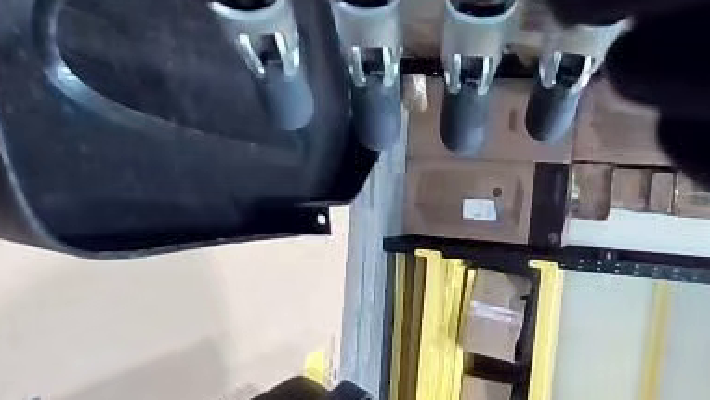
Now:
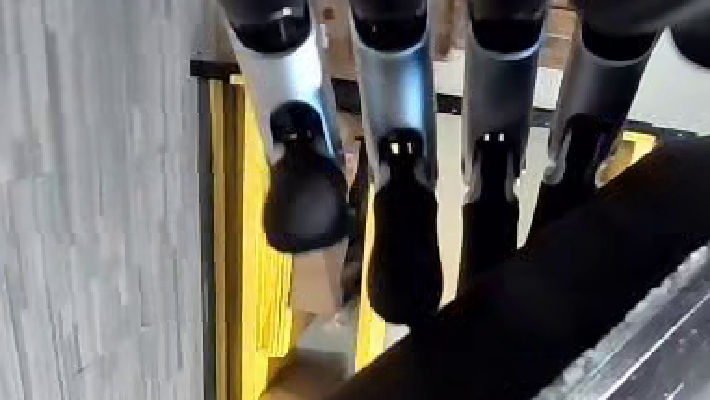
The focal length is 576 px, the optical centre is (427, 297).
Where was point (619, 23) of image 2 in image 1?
on the gripper
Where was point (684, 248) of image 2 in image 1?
moved
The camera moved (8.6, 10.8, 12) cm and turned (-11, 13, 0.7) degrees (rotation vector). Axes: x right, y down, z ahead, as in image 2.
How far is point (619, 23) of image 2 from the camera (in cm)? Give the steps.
Same point in image 1: it moves with the camera, so can't triangulate
Estimated depth: about 5.8 cm
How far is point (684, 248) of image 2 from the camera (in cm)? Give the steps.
Same point in image 1: it moved, so can't triangulate
Estimated depth: about 7.0 cm
